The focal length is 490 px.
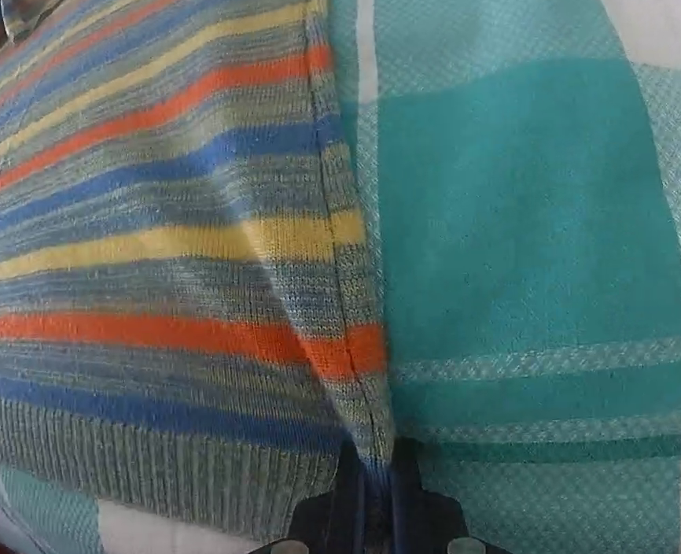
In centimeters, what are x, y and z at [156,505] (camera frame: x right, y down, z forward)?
(-5.3, 6.3, 12.0)

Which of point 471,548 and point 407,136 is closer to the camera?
point 471,548

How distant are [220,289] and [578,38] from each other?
0.392 feet

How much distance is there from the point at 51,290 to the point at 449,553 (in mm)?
153

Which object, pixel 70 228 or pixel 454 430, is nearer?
pixel 454 430

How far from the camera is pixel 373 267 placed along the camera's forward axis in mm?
112

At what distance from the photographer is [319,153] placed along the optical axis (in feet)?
0.413

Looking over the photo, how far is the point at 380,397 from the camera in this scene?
10.2 centimetres

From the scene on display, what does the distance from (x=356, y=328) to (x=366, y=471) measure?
0.103ft

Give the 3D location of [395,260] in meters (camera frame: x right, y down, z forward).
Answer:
(0.012, -0.004, 0.111)

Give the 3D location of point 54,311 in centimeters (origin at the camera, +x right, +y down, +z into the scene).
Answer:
(-10.0, 0.9, 14.8)

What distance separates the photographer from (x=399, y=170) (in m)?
0.118

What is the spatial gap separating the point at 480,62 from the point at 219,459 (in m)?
0.126

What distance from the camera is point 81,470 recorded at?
0.131 m

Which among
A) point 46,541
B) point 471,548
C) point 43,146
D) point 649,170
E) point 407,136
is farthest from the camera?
point 43,146

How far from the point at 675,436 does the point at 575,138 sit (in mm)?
72

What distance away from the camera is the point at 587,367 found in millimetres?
90

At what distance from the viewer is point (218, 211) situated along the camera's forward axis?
0.434 feet

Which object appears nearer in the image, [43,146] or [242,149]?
[242,149]

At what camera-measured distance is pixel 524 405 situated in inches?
3.64

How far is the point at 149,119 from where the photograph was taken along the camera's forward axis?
0.521 feet

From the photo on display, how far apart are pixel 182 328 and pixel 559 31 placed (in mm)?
133

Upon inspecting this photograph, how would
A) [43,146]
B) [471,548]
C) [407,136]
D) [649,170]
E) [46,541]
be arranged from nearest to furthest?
1. [471,548]
2. [649,170]
3. [407,136]
4. [46,541]
5. [43,146]
